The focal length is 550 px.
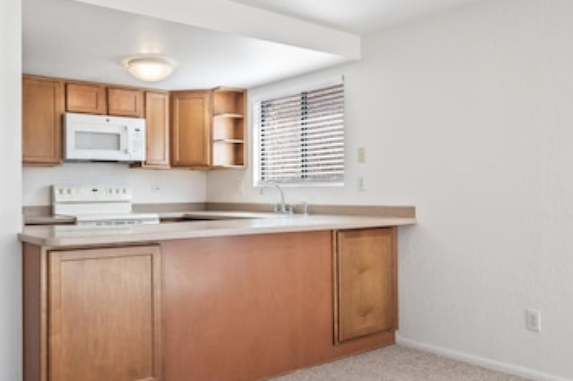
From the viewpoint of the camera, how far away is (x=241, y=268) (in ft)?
9.98

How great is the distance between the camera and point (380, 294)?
383cm

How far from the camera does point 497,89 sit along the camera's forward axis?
3.41m

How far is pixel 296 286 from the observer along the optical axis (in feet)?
10.9

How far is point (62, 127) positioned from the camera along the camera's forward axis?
463 centimetres

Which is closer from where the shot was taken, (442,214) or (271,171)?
(442,214)

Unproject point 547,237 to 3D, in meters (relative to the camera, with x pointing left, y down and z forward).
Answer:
(-1.44, 0.26, 3.19)

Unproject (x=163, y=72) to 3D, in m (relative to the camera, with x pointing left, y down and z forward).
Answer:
(0.88, -0.84, 3.83)

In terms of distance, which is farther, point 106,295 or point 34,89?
point 34,89

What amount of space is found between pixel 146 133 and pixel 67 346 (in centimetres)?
313

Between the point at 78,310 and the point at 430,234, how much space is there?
2.37 meters

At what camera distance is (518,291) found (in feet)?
10.9

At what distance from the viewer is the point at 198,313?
285 cm

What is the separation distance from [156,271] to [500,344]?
2.12m

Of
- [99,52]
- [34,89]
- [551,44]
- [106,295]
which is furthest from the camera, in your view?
[34,89]

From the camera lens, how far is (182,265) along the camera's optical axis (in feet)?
9.15

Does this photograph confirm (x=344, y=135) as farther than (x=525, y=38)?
Yes

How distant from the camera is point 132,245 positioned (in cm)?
256

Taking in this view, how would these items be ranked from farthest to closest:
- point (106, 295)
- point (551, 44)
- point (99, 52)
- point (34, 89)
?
point (34, 89) > point (99, 52) > point (551, 44) > point (106, 295)

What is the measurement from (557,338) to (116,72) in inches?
144

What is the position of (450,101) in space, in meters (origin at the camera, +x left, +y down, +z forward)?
(-1.05, -0.58, 3.65)

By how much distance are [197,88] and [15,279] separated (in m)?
3.06

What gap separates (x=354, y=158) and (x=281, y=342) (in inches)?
65.1
